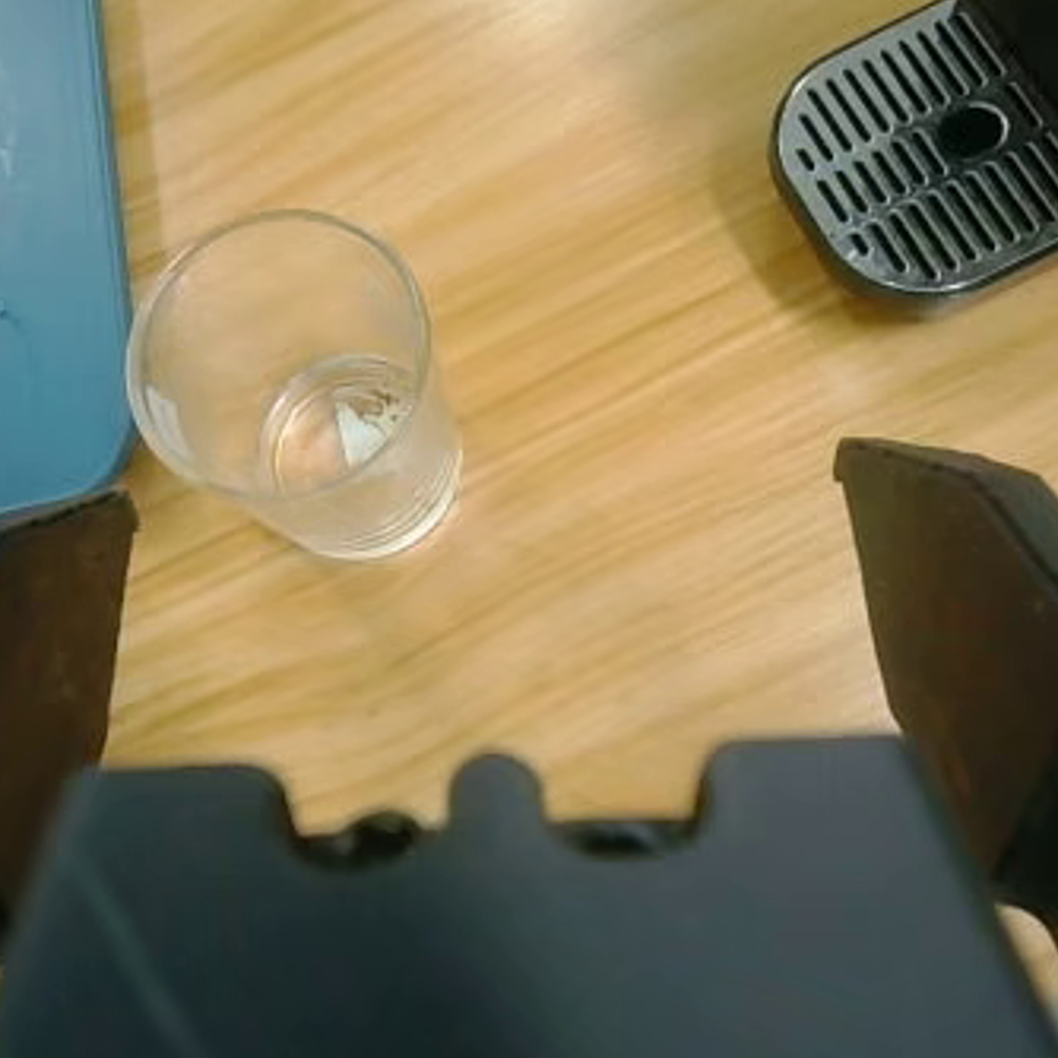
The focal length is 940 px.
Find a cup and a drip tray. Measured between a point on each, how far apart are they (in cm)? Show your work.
Cup: at (283, 388), depth ≈ 30.3 cm
Drip tray: at (929, 169), depth ≈ 26.7 cm
Gap across the image ≈ 19.9 cm
Depth gap = 30.3 − 26.7 = 3.6 cm
Straight-line distance = √(gap across the image² + depth gap²) = √(19.9² + 3.6²) = 20.2 cm
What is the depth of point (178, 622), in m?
0.29
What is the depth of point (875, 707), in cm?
26.4
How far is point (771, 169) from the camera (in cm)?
27.9
